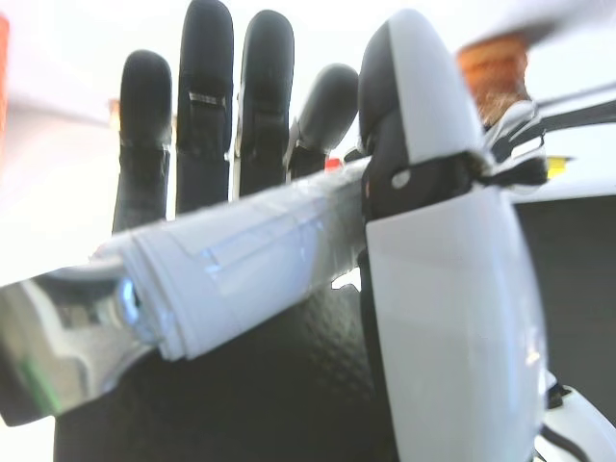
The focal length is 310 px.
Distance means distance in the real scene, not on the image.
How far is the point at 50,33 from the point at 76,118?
129mm

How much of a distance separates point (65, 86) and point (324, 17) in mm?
207

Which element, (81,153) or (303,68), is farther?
(81,153)

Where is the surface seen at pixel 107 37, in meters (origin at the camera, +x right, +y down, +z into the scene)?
(-0.120, -0.125, 0.172)

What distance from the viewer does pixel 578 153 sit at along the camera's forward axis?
330 millimetres

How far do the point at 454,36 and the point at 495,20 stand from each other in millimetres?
21

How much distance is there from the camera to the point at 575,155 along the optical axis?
338 millimetres

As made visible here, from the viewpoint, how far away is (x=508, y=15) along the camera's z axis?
0.146 metres

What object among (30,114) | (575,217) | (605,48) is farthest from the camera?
(575,217)

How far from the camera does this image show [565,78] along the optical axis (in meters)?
0.191

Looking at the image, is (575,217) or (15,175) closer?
(15,175)

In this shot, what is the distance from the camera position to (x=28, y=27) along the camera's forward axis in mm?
163

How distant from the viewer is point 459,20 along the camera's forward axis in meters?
0.152

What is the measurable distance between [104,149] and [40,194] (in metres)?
0.072

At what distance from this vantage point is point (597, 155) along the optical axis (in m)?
0.331

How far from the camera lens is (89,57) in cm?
19.0

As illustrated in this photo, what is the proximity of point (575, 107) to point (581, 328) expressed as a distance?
23.31 inches

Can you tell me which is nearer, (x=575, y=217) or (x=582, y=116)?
(x=582, y=116)

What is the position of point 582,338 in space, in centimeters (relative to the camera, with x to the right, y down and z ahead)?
(56.7, 18.7, 60.3)

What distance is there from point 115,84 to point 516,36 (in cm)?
26.8

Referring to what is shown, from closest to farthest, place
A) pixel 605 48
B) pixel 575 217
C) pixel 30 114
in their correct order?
pixel 605 48
pixel 30 114
pixel 575 217

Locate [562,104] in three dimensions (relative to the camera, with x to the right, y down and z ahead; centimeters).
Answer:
(19.4, -11.0, 22.2)

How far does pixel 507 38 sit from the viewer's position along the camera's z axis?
0.530 ft
